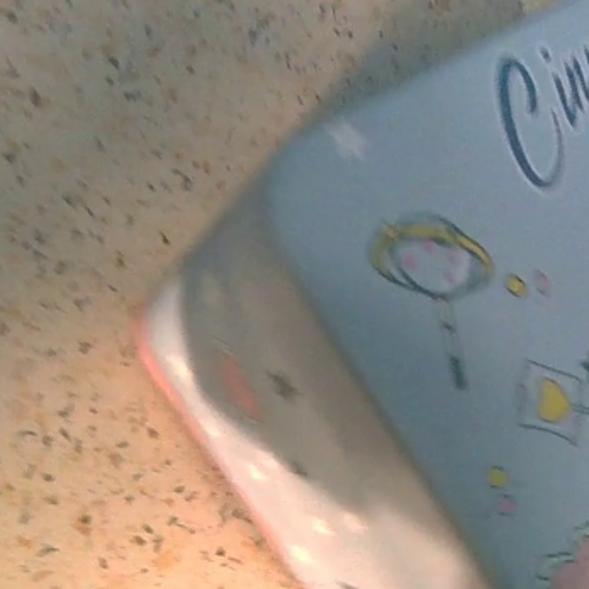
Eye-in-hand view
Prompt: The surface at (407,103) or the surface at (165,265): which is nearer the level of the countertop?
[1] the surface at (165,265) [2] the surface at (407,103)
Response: [1] the surface at (165,265)

